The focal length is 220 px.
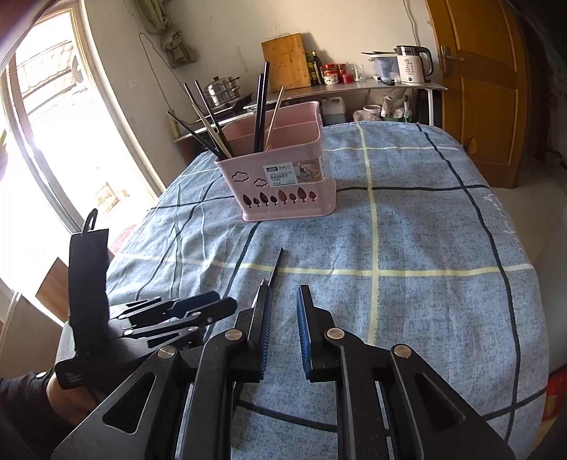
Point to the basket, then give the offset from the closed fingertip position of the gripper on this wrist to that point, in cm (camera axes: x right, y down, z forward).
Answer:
[280, 184], offset (-0.3, -10.7, 15.5)

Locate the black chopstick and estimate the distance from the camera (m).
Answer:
[275, 265], 0.260 m

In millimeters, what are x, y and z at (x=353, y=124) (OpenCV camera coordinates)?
(190, -300, 502)

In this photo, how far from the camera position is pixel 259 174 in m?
0.278

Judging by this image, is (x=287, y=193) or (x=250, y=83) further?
(x=250, y=83)

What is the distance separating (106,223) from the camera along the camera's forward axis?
275.8cm

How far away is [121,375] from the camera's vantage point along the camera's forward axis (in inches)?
3.39

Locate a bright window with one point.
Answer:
[53,142]

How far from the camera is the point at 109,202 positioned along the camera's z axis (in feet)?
10.255

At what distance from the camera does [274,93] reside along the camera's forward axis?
1.320 m

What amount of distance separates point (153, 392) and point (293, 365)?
15.4 cm

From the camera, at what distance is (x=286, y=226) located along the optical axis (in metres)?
0.304

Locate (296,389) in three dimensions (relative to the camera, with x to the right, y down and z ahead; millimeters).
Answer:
(12, 132, 156)

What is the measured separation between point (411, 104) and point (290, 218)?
4.755 ft

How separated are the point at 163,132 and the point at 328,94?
1.218 metres

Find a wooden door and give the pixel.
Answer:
[489, 88]

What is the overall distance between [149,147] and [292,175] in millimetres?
1445

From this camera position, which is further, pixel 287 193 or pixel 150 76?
pixel 150 76

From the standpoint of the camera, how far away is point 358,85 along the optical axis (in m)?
0.961

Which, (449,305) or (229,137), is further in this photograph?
(229,137)

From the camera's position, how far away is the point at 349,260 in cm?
23.3
